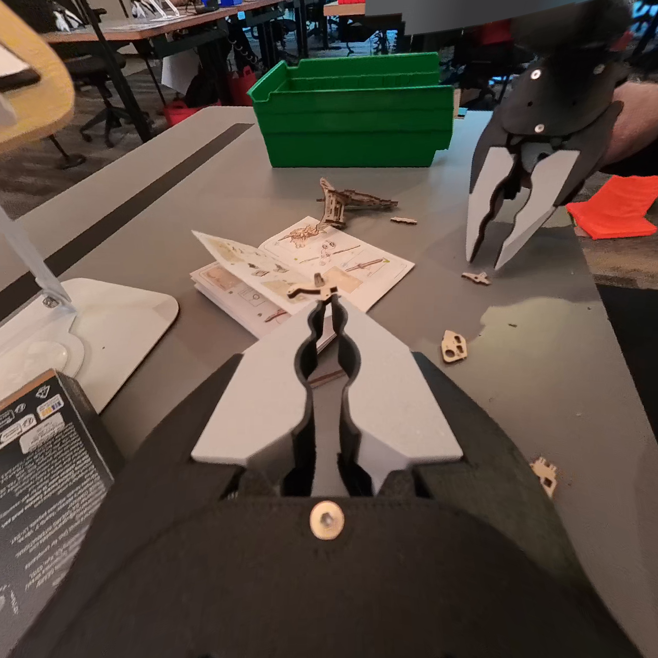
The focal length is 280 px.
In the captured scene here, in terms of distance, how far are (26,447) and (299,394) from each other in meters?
0.215

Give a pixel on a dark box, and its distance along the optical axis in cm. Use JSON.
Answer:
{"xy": [43, 463], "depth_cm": 16.9}

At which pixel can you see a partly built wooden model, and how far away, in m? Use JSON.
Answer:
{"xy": [347, 203], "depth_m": 0.349}

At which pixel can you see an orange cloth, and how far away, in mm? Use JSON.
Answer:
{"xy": [616, 210], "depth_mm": 1301}

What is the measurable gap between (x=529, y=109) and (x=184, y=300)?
14.10 inches

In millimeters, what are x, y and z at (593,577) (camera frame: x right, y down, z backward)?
(140, 132, -147)

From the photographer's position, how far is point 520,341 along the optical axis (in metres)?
0.237

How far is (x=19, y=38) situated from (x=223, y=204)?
0.234m

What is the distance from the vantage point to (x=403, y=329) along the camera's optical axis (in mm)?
252

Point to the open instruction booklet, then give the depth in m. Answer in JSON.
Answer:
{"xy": [302, 263], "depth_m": 0.310}

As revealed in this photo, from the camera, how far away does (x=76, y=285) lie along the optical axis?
0.310 meters

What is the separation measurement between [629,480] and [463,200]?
33.8cm

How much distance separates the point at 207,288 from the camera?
0.273m

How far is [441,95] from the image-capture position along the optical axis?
36.1 cm

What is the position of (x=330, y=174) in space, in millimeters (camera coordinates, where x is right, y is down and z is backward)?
(3, -250, -447)

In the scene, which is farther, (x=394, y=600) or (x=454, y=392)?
(x=454, y=392)

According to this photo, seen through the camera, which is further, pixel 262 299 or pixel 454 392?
pixel 262 299

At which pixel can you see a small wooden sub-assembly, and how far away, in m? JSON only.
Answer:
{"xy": [315, 288], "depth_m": 0.148}

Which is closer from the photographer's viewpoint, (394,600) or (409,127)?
(394,600)

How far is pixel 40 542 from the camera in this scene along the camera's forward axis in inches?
5.74

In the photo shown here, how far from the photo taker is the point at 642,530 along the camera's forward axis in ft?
0.515

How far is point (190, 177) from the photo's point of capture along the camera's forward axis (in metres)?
0.468
